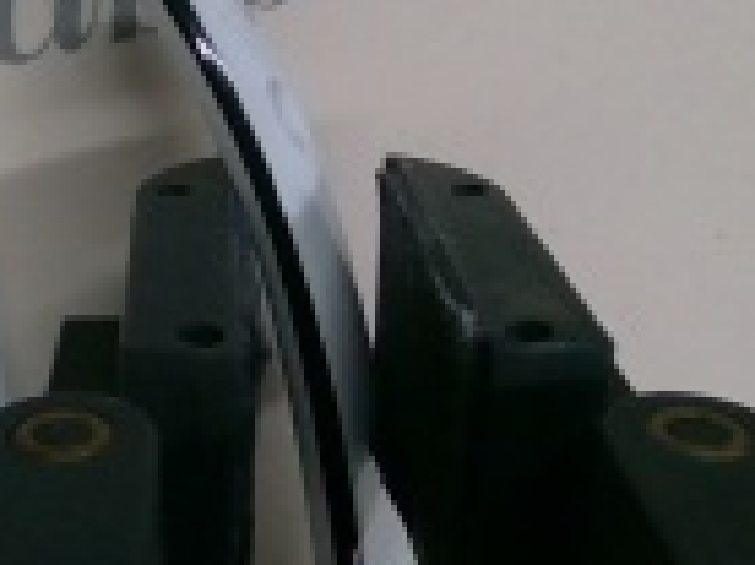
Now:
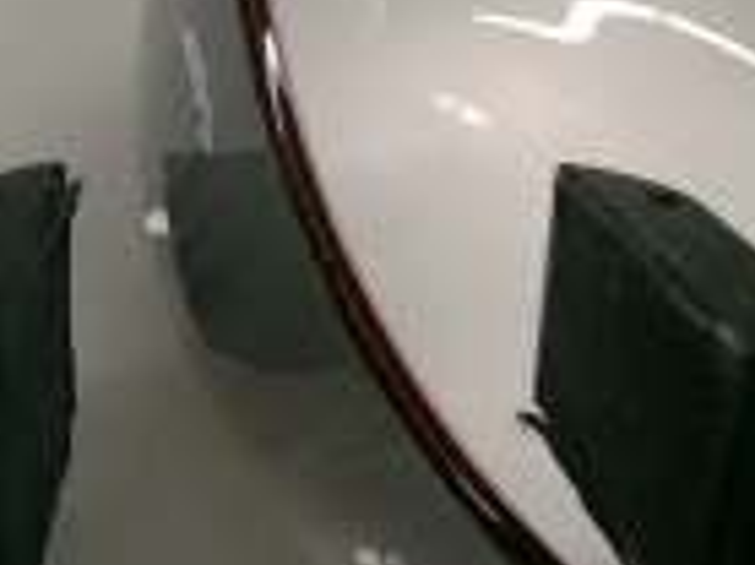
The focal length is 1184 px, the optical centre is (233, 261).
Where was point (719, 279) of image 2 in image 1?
on the gripper
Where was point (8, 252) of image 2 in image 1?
on the gripper
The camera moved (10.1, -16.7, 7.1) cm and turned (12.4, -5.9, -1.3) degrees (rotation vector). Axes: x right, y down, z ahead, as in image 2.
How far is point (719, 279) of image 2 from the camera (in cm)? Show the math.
Same point in image 1: it moves with the camera, so can't triangulate
Estimated depth ~ 7.9 cm
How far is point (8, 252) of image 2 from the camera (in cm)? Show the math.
Same point in image 1: it moves with the camera, so can't triangulate
Estimated depth ~ 8.3 cm
